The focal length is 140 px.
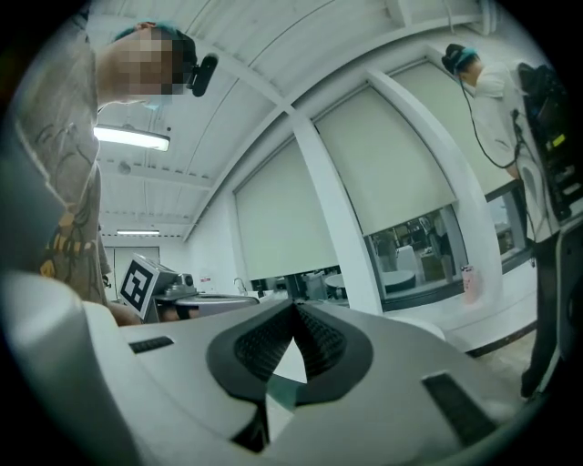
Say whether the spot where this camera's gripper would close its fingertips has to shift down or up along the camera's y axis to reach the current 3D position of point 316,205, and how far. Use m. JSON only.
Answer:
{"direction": "up", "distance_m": 0.319}

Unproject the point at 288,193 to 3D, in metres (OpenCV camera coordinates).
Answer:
(-0.051, -0.452, 1.563)

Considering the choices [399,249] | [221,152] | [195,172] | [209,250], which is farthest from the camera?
[209,250]

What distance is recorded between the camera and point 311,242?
1352 mm

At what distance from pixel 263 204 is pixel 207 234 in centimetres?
194.1

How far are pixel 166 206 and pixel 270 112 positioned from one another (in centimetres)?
313.4

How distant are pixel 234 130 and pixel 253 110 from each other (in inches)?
15.08

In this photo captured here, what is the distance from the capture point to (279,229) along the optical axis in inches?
64.80

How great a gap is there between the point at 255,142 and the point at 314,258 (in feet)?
5.829

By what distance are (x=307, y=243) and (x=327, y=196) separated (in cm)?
51.9

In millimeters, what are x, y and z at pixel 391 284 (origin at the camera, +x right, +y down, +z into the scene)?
(901, 478, 1058)

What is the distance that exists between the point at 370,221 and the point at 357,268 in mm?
390

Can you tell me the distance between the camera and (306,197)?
1401 mm

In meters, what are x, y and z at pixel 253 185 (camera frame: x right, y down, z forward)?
(-0.601, -0.726, 2.018)

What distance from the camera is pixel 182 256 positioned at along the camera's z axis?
4.058 m

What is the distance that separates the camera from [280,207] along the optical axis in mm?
1641

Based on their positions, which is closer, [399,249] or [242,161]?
[399,249]

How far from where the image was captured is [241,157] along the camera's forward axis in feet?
6.419

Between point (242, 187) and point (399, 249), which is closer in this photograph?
point (399, 249)

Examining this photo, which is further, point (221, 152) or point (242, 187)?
point (242, 187)

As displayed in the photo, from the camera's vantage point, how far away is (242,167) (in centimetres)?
193.4

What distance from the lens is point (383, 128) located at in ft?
2.998

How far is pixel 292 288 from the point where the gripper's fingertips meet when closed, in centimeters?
163.6

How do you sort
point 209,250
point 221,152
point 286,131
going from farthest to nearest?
point 209,250 > point 221,152 > point 286,131

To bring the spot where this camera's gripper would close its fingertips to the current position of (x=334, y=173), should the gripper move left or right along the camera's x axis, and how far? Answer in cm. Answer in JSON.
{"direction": "right", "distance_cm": 36.5}

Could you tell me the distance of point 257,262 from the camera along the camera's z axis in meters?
1.915

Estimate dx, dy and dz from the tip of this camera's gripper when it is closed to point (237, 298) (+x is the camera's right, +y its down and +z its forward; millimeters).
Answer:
(-63, 32, 51)
